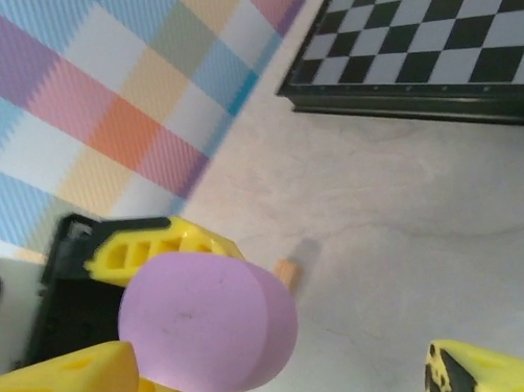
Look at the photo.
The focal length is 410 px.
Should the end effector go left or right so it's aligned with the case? left
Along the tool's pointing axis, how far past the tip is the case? 2.2 centimetres
